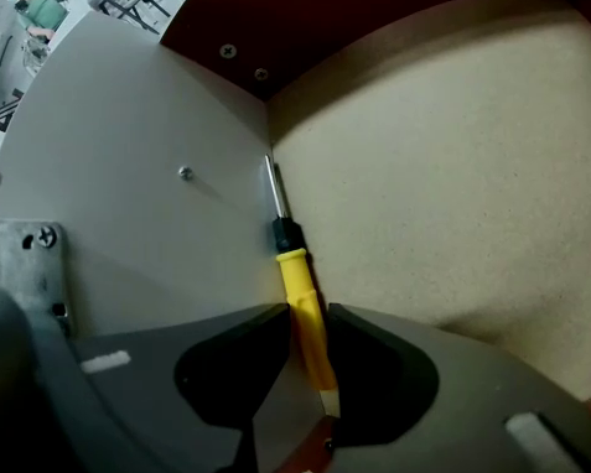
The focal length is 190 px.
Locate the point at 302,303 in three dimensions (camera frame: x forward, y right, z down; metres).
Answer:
(0.106, 0.004, 0.039)

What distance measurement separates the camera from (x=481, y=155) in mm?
70

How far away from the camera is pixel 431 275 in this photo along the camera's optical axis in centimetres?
7.3

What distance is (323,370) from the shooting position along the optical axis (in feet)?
0.33

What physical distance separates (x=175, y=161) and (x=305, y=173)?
8.1 centimetres

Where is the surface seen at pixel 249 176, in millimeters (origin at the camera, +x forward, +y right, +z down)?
(117, -30, -39)

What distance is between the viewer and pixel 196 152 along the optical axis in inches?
3.98

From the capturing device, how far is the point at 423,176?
7.4 cm

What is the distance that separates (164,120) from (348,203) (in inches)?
4.98

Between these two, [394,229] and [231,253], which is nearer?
[394,229]

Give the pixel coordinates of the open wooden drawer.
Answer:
[473,151]

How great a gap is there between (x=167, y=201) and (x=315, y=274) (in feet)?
0.30

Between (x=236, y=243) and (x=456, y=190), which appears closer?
(x=456, y=190)

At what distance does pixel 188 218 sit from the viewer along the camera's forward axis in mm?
94

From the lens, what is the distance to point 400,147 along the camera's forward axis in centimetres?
8.0

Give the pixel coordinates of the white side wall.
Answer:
(124,202)

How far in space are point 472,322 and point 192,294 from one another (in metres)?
0.14

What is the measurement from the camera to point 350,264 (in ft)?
0.33
